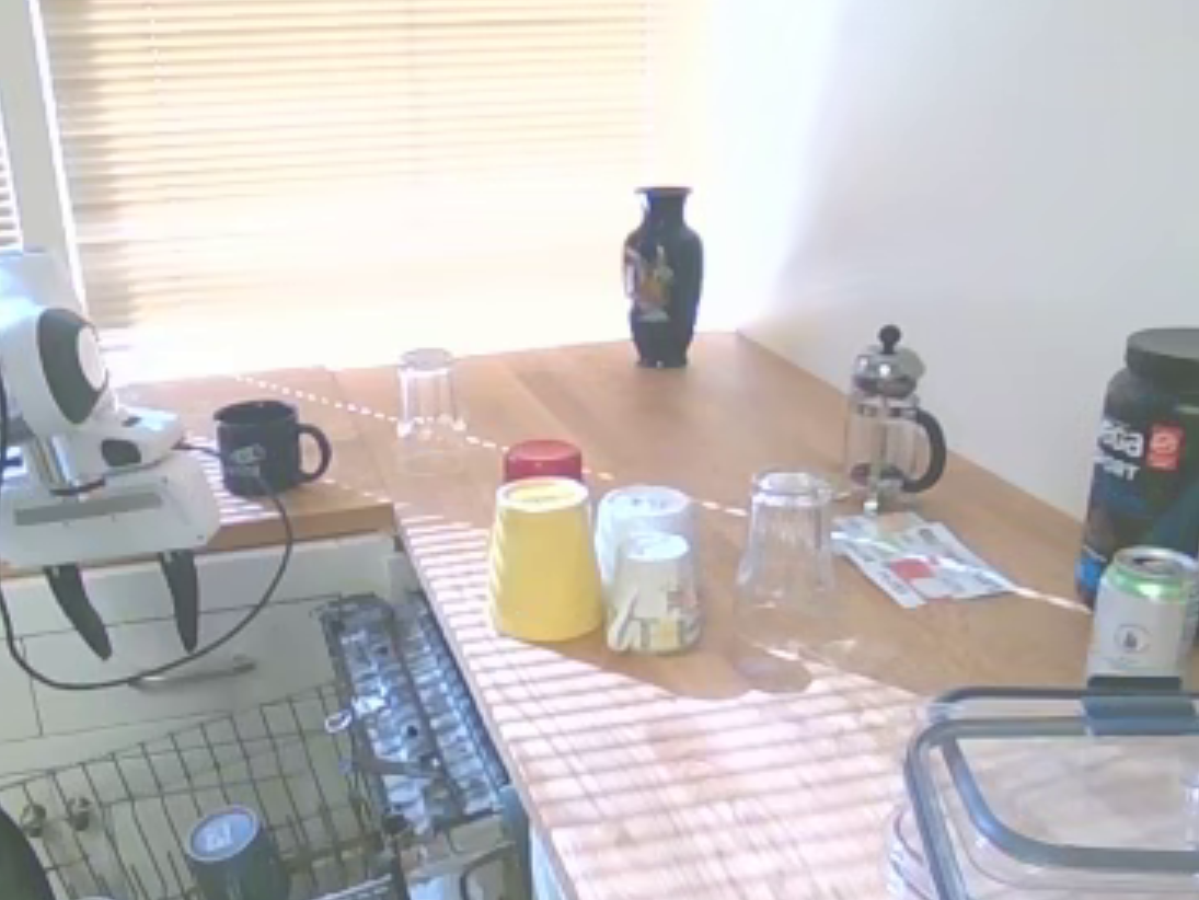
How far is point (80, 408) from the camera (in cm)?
93.6
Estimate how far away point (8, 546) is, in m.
1.10
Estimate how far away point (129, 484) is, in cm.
103.9
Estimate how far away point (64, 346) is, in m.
0.92
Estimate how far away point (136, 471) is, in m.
1.02
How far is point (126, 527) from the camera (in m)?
1.06
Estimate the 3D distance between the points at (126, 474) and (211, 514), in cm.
7.8
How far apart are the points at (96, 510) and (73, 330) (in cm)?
18.2
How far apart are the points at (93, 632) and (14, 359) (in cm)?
30.4
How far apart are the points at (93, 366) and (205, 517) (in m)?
0.16
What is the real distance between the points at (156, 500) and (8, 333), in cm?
19.3
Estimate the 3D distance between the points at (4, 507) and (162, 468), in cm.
15.9
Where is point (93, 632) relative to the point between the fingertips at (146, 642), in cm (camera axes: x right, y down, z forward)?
-4.5, -0.9, -0.5
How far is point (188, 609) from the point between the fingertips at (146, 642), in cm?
5.8
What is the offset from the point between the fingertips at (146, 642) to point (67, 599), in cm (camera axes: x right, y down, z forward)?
-6.5, -3.8, -1.5
